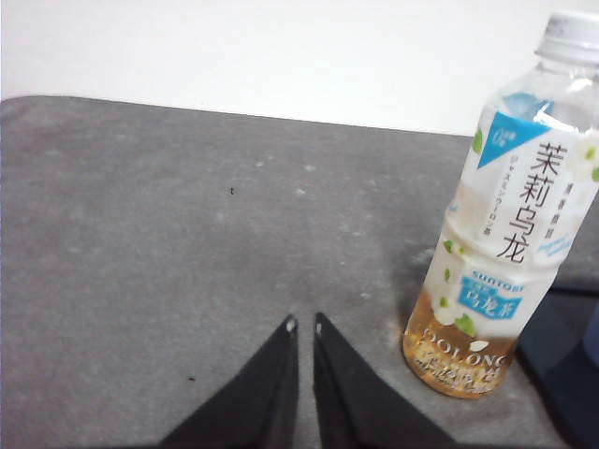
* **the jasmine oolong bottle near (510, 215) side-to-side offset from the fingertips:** Right: 96 millimeters.
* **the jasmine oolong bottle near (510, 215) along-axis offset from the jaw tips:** 86 millimeters.
